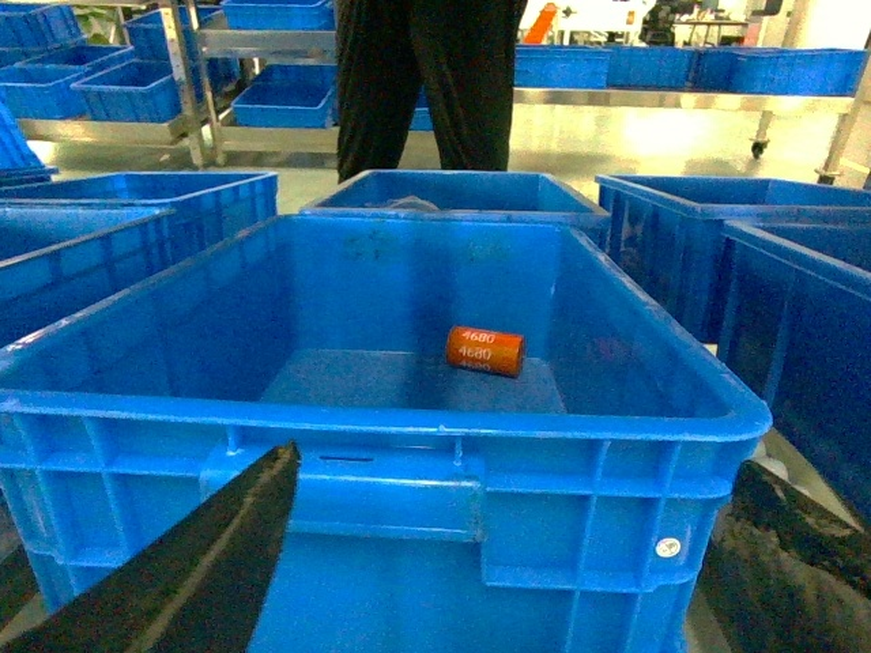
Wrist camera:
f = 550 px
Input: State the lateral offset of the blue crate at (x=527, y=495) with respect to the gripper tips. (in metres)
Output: Estimate: 0.022 metres to the right.
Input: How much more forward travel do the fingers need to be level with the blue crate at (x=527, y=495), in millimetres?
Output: Something like 80 millimetres.
